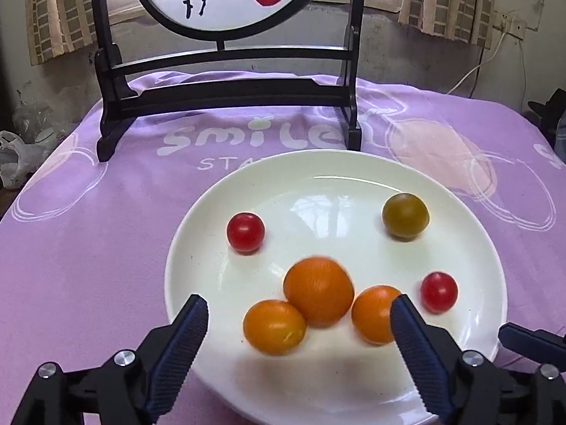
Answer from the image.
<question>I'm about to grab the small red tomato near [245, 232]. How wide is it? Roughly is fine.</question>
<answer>It's about 3 cm across.</answer>
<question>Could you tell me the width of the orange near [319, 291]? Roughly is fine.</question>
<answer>Somewhere near 4 cm.</answer>
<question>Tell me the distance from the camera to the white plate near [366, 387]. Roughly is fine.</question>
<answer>16 cm or so.</answer>
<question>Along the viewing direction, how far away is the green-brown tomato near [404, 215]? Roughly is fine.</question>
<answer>Maybe 23 cm.</answer>
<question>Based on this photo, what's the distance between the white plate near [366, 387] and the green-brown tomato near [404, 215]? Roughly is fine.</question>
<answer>~14 cm</answer>
